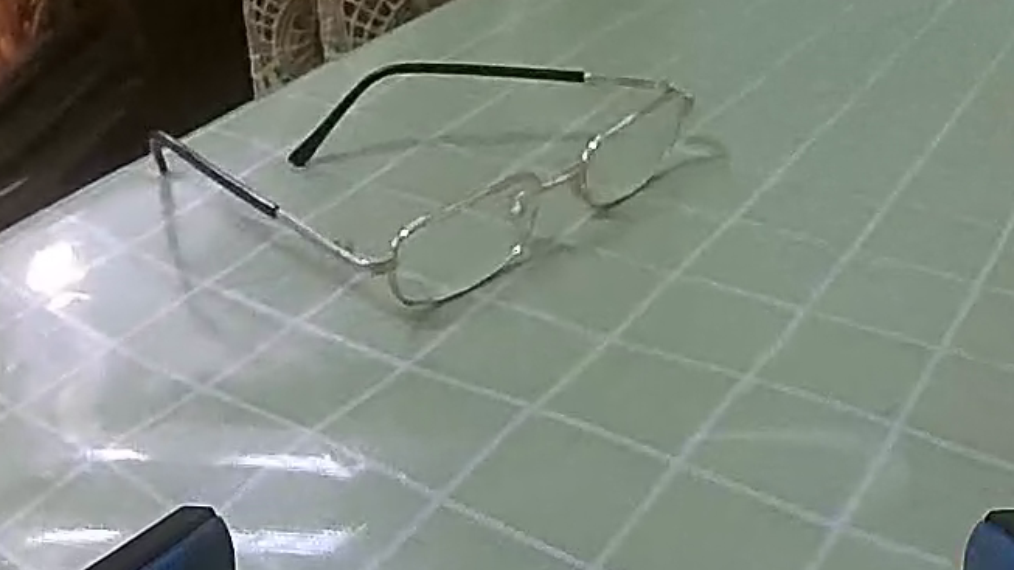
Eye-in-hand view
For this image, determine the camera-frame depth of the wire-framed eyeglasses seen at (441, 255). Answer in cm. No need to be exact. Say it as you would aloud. thirty-one centimetres
